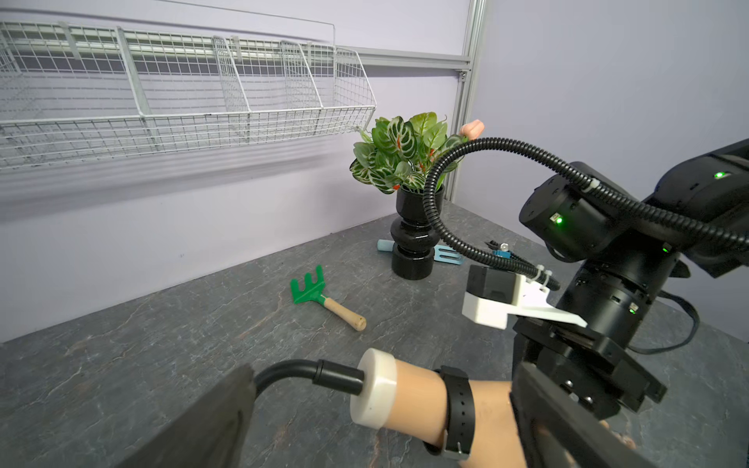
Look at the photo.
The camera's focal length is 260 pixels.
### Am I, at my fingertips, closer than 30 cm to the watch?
Yes.

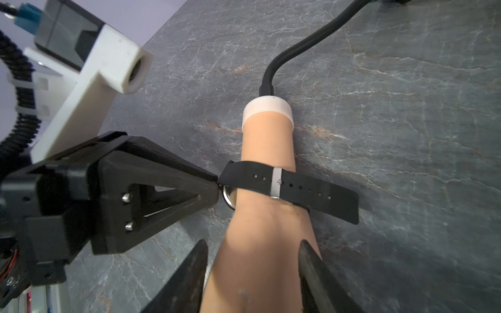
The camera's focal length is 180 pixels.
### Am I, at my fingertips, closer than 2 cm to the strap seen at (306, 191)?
No.

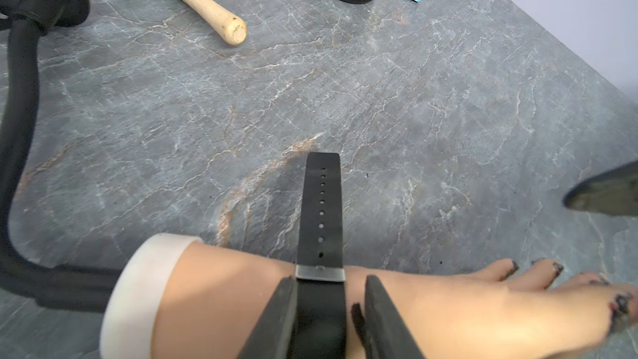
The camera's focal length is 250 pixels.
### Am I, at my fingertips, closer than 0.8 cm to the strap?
No.

